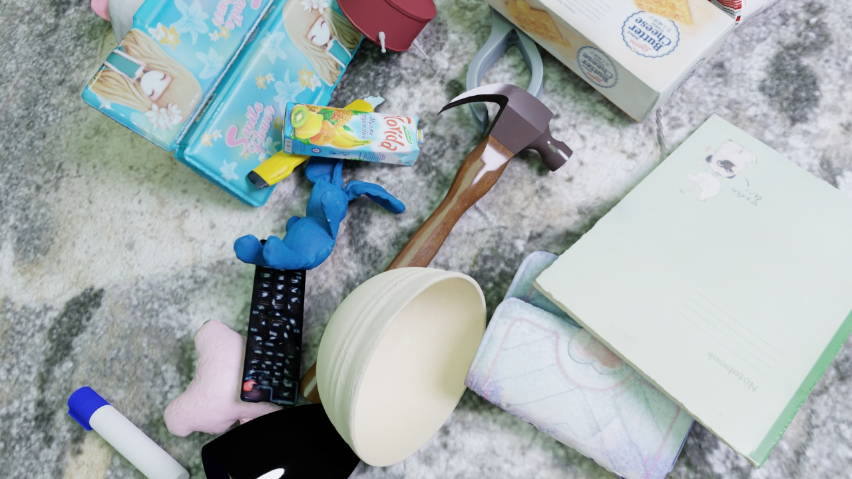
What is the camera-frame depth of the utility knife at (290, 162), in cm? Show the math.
Opposite edges: (253, 184), (381, 97)
Real span parallel to the image plane ≈ 14.9 cm
Span in pixels = √((381 − 253)² + (184 − 97)²) = 155 px
Focal length ≈ 610 px
Depth = focal length × real span ÷ span in pixels = 610 × 14.9 ÷ 155 = 58.6 cm
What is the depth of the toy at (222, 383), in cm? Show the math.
Opposite edges: (207, 320), (256, 417)
Real span parallel to the image plane ≈ 9.2 cm
Span in pixels = √((256 − 207)² + (417 − 320)²) = 109 px
Depth = focal length × real span ÷ span in pixels = 610 × 9.2 ÷ 109 = 51.5 cm
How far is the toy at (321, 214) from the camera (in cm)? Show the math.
Opposite edges: (342, 159), (246, 262)
Real span parallel to the image plane ≈ 12.3 cm
Span in pixels = √((342 − 246)² + (262 − 159)²) = 141 px
Depth = focal length × real span ÷ span in pixels = 610 × 12.3 ÷ 141 = 53.2 cm
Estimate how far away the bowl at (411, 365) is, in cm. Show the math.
Opposite edges: (392, 269), (392, 464)
Real span parallel to the image plane ≈ 14.7 cm
Span in pixels = 464 − 269 = 195 px
Depth = focal length × real span ÷ span in pixels = 610 × 14.7 ÷ 195 = 46.0 cm
